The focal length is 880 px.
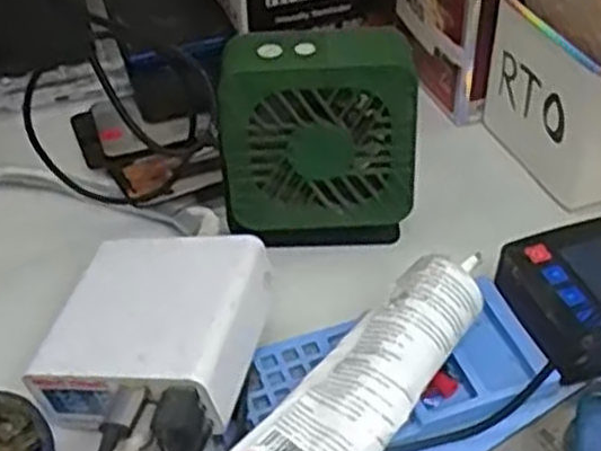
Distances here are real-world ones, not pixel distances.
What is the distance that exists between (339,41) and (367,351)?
0.497 feet

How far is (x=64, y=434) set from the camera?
38.8 cm

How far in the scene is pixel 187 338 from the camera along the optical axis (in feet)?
1.199

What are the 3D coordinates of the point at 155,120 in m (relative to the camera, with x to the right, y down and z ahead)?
(-0.092, -0.066, 0.562)

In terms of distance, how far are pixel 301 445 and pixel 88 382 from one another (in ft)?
0.309

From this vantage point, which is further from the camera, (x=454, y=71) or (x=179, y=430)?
(x=454, y=71)

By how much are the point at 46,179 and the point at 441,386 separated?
0.259 m

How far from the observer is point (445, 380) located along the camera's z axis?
392mm

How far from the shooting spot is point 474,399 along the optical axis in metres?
0.385

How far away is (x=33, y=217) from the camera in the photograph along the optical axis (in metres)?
0.496

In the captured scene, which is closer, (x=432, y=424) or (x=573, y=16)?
(x=432, y=424)

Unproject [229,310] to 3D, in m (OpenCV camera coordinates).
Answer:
(-0.030, 0.036, 0.377)

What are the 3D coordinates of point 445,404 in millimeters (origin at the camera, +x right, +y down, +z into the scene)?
(64, 79, 387)

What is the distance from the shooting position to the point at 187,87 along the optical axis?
1.853ft

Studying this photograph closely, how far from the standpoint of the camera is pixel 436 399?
392 millimetres

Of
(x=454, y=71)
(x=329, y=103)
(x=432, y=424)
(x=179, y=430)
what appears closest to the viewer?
(x=179, y=430)

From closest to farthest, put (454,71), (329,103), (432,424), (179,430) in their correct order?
(179,430) < (432,424) < (329,103) < (454,71)

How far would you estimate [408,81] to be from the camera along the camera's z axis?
42.1 cm

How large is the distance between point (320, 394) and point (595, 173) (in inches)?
8.79

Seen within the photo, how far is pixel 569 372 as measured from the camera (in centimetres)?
39.4

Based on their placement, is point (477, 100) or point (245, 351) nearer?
point (245, 351)

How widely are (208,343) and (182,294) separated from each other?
33 mm

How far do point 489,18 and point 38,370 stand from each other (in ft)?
1.044
